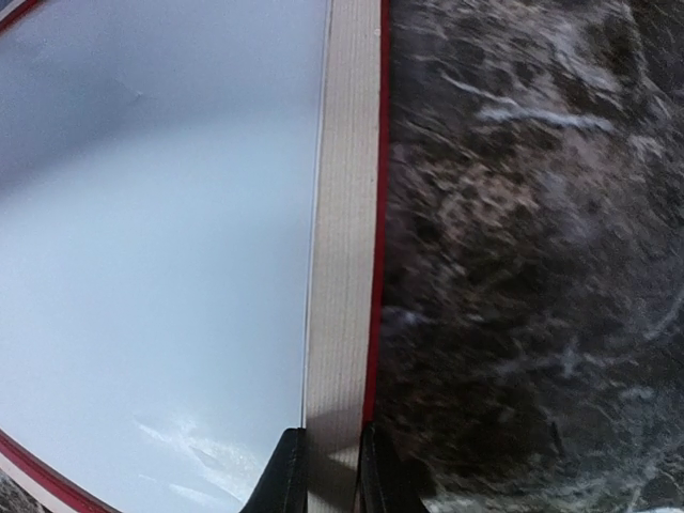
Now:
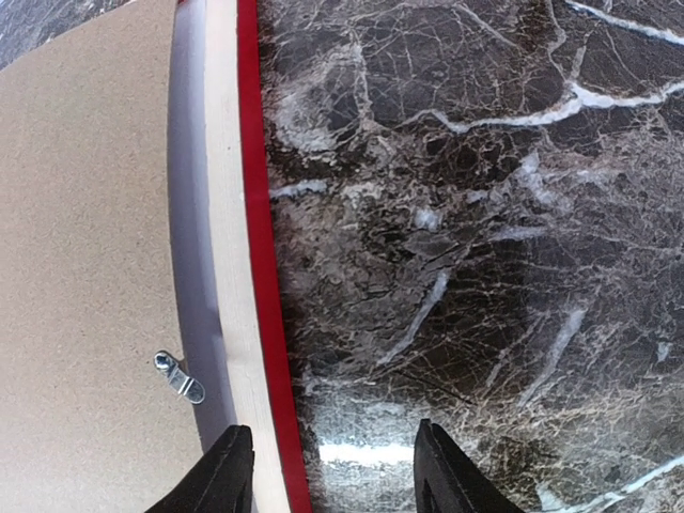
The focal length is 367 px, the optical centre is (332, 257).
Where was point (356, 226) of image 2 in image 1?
[642, 179]
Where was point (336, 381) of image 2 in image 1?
[602, 359]
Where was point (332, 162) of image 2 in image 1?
[619, 107]
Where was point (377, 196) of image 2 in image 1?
[660, 155]
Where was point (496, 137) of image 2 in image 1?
out of view
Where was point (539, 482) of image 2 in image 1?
out of view
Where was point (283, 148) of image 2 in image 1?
[567, 73]
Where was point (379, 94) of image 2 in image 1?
[653, 58]
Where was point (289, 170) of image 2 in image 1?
[575, 99]
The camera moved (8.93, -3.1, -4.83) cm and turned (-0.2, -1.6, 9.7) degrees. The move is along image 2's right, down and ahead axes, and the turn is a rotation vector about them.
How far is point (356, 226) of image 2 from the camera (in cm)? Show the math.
Same point in image 1: (642, 179)
Lens distortion: too large to triangulate
Depth ≈ 13.3 cm
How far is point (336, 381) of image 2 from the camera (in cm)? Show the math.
Same point in image 1: (602, 359)
Lens distortion: too large to triangulate
Depth ≈ 13.6 cm
